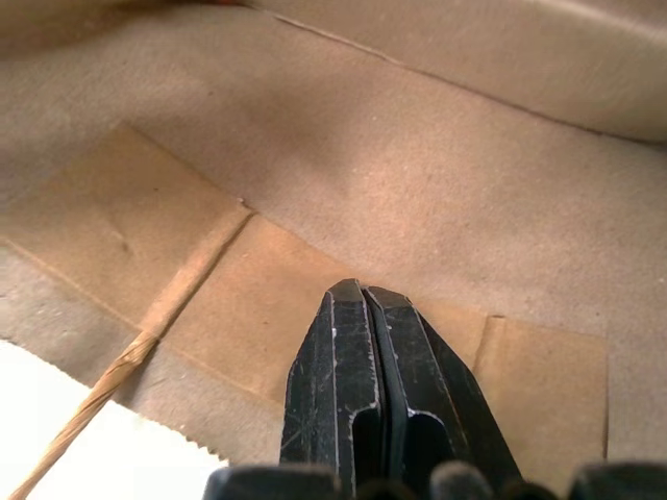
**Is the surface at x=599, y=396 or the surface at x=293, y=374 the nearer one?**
the surface at x=293, y=374

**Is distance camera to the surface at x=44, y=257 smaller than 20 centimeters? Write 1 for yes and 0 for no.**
1

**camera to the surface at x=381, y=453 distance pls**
approx. 6.0 centimeters

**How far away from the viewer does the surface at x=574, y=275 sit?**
approx. 11.0 centimeters

